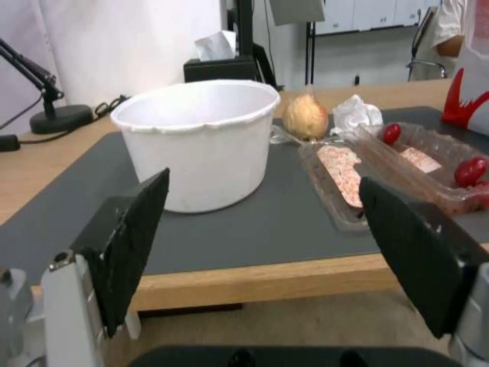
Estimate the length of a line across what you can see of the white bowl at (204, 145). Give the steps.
Physical size ≈ 17.6 cm
Edges: (130, 154), (268, 139)
Apparent size = √((268 − 130)² + (154 − 139)²) = 139 px
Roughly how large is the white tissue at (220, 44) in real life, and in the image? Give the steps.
Physical size ≈ 11.9 cm
Edges: (196, 47), (235, 43)
Apparent size = √((235 − 196)² + (47 − 43)²) = 39 px
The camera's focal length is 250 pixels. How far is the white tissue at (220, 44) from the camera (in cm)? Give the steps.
Depth = focal length × physical size / apparent size = 250 × 11.9 / 39 = 76.3 cm
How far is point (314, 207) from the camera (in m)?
0.313
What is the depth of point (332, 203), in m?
0.312
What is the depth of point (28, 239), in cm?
29.3
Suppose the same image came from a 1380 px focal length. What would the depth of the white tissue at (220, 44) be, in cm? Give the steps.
Depth = focal length × physical size / apparent size = 1380 × 11.9 / 39 = 421.1 cm
